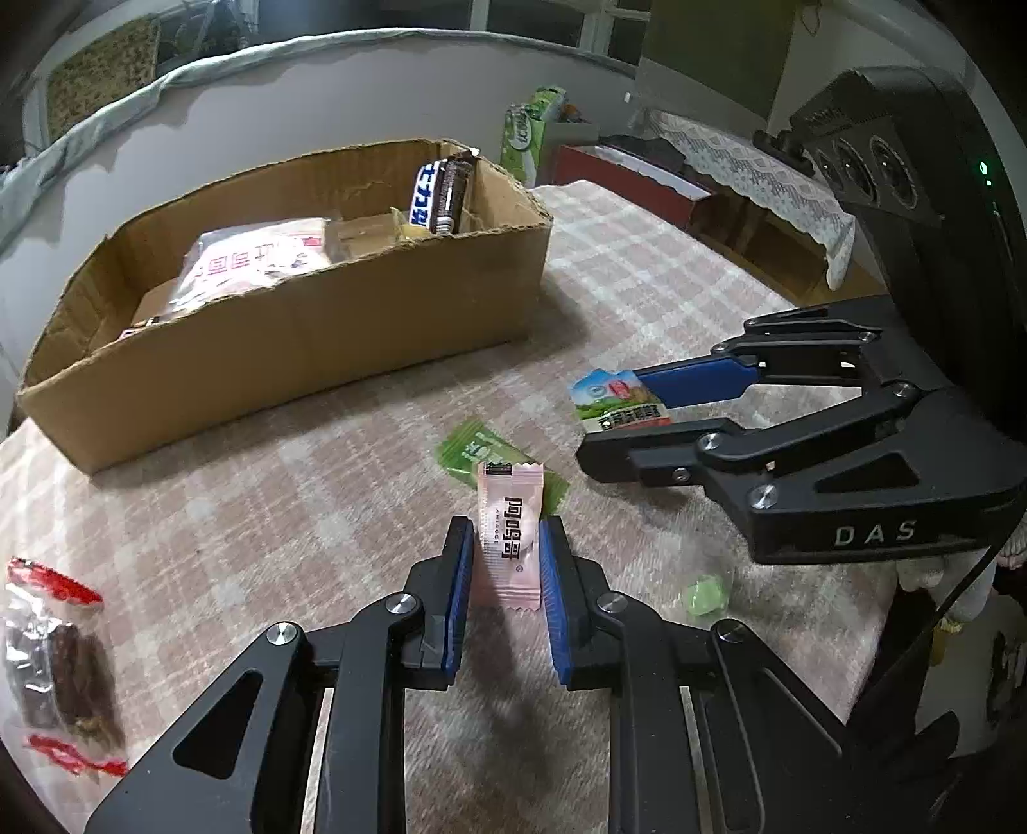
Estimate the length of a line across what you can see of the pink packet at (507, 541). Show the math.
True size: about 4.7 cm
Opposite edges: (505, 606), (510, 463)
Size in the image = sqrt((510 - 505)^2 + (606 - 463)^2) = 143 px
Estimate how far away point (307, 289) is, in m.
0.112
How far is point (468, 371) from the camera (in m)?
0.176
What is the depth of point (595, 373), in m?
0.149
